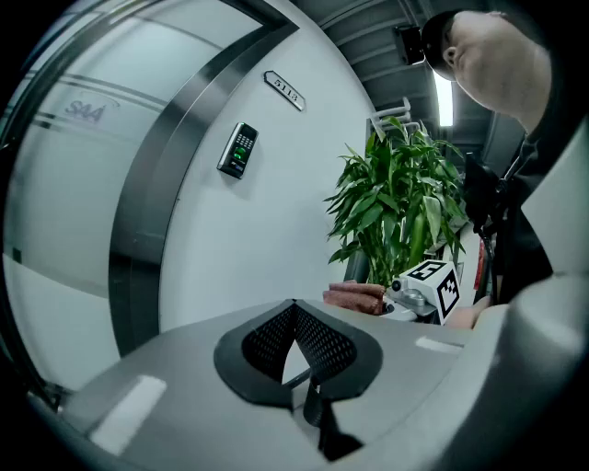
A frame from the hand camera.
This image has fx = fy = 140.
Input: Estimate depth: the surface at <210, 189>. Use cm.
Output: Its depth is about 37.7 cm.
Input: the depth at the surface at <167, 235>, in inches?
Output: About 12.0 in.
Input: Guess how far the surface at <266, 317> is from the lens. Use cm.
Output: I'd say 7.8 cm.
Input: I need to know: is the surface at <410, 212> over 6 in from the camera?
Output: yes
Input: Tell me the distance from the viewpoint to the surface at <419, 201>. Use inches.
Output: Somewhere near 13.3 in.
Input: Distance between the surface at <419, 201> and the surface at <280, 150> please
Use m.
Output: I get 0.547 m.
